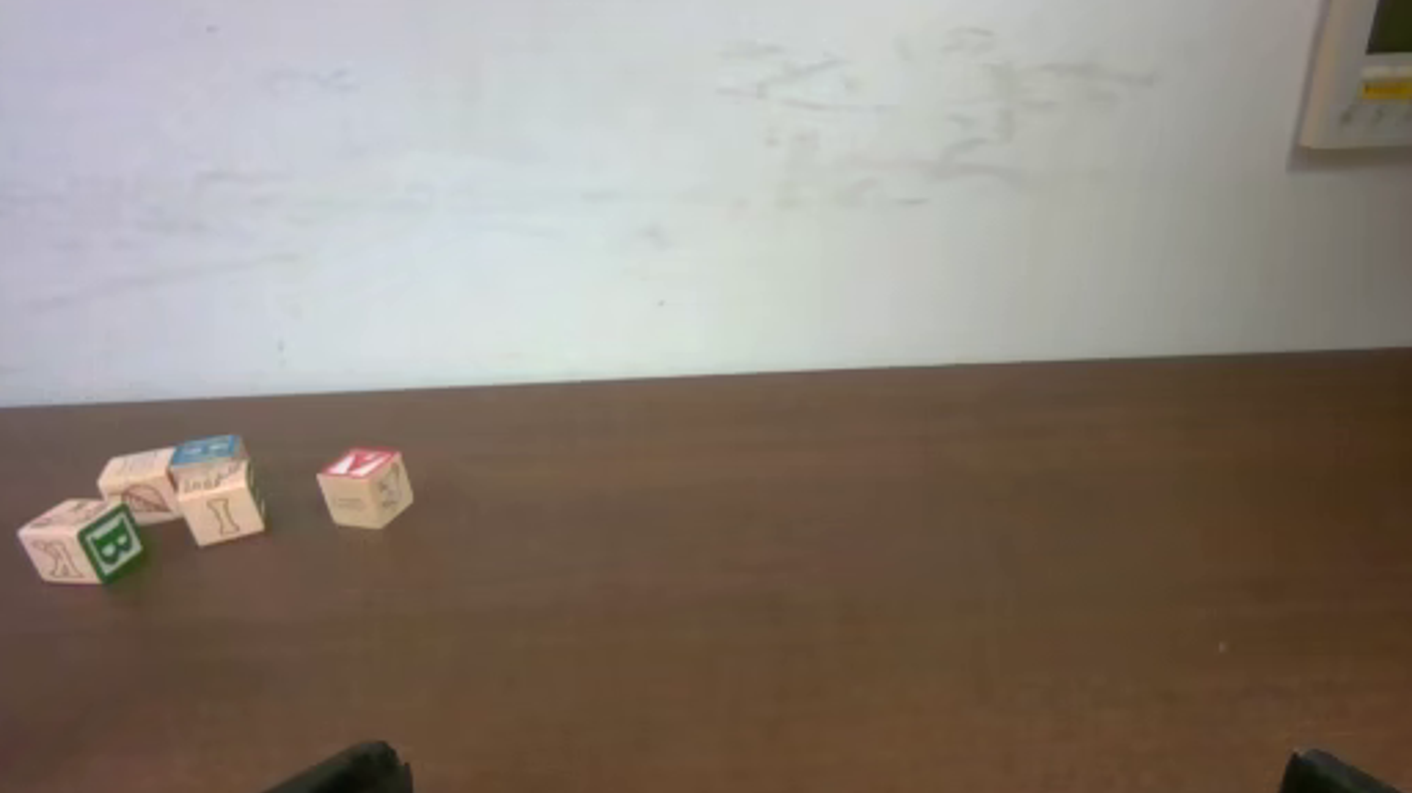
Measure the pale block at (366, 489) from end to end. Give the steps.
Real size ≈ 4.1 cm
Edges: (366, 450), (366, 527)
Size in the image = 527 − 450 = 77 px
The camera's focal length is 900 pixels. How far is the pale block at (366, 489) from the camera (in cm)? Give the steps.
Depth = focal length × real size / size in the image = 900 × 4.1 / 77 = 47.9 cm
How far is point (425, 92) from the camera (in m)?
0.540
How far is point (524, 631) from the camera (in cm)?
39.4
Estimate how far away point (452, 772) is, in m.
0.324
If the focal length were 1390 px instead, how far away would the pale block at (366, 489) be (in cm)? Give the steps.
Depth = focal length × real size / size in the image = 1390 × 4.1 / 77 = 74.0 cm
